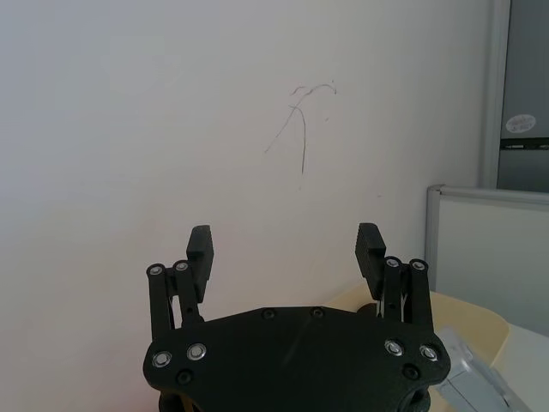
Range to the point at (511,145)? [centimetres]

About 84.6 cm

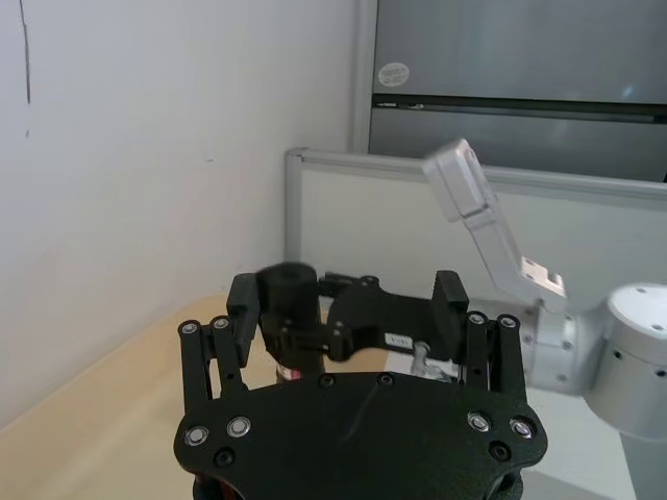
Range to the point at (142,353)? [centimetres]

About 45.1 cm

